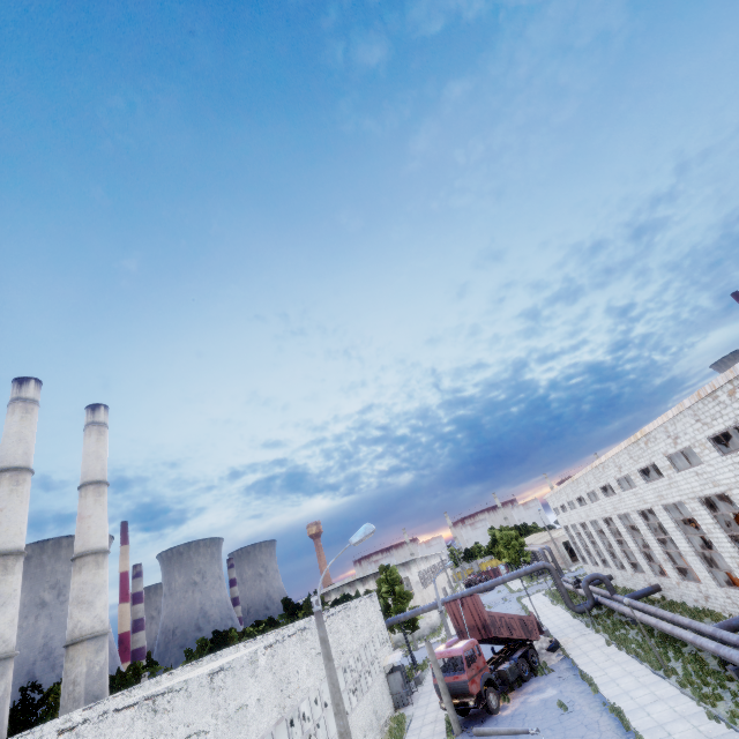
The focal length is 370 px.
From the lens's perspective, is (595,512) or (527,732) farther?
(595,512)

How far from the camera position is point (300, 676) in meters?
18.6

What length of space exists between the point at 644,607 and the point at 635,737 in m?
13.9

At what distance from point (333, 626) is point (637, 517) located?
2477cm

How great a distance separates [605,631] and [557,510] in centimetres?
2777

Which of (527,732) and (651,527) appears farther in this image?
(651,527)

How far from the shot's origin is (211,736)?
40.9ft

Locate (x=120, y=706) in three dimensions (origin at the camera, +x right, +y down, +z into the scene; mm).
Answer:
(-9107, 12319, 13523)

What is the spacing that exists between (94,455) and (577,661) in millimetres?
43604

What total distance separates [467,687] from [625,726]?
8.52m

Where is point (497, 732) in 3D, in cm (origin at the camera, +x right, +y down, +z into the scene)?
(674, 1920, 1953)

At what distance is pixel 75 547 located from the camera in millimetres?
31500

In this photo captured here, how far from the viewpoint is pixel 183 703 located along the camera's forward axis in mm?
13062

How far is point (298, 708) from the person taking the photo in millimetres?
17516

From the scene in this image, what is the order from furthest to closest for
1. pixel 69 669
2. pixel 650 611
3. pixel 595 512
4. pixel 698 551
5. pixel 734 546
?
pixel 595 512 > pixel 69 669 > pixel 650 611 > pixel 698 551 > pixel 734 546

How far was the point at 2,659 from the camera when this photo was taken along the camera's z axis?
74.9 feet

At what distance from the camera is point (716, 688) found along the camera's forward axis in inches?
646

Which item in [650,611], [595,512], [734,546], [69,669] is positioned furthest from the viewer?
[595,512]

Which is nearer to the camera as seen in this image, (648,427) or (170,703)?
(170,703)

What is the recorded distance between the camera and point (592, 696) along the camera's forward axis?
1988cm

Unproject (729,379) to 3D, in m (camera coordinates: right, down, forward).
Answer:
(15.10, 0.41, 15.51)

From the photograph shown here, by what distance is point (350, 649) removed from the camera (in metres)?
25.5

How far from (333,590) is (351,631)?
1372 inches
